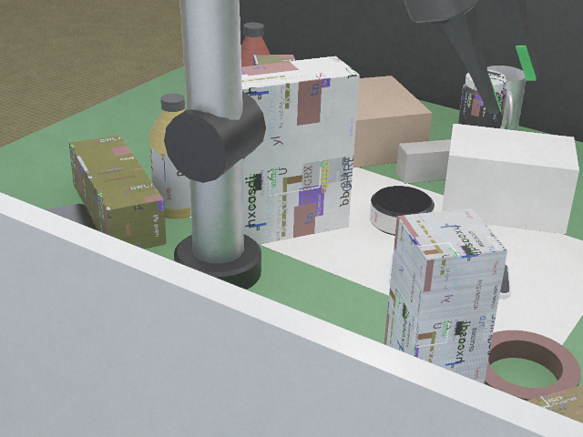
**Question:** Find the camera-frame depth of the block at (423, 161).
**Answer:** Seen from the camera, the block at (423, 161) lies at a depth of 1283 mm.

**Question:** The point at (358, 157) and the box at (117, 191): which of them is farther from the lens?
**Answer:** Of the pair the point at (358, 157) and the box at (117, 191), the one farther out is the point at (358, 157).

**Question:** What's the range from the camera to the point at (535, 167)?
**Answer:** By my estimate, the point at (535, 167) is 1145 mm from the camera.

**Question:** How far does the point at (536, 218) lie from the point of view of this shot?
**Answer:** By my estimate, the point at (536, 218) is 1180 mm from the camera.

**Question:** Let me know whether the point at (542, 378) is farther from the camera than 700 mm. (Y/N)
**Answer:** Y

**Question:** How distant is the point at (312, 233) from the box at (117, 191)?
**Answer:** The straight-line distance between the box at (117, 191) and the point at (312, 233) is 254 mm.

